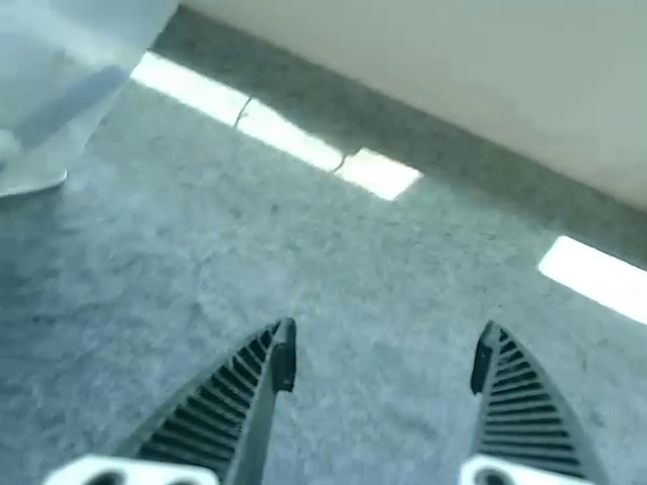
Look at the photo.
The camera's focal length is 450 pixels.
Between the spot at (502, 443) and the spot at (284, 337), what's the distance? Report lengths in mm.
60 millimeters
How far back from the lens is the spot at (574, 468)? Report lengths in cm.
7.4 centimeters
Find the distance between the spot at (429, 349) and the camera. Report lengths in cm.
29.9 centimeters
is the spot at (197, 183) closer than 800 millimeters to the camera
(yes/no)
Yes
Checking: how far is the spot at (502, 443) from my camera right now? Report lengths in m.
0.081 meters
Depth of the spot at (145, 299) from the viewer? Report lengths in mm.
262 millimeters
